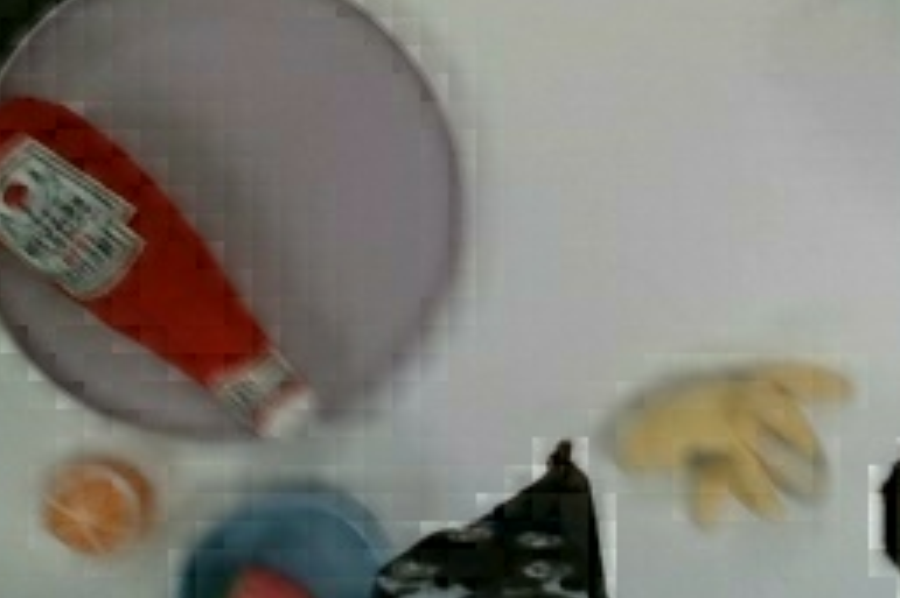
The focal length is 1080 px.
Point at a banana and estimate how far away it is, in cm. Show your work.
Position in the image: (730, 431)
Edges: (721, 374), (757, 517)
Apparent size = √((757 − 721)² + (517 − 374)²) = 147 px
Physical size ≈ 8.0 cm
Distance from the camera = focal length × physical size / apparent size = 1080 × 8.0 / 147 = 58.8 cm
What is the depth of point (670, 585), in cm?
58.9
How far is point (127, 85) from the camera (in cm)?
58.1
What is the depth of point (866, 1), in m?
0.592
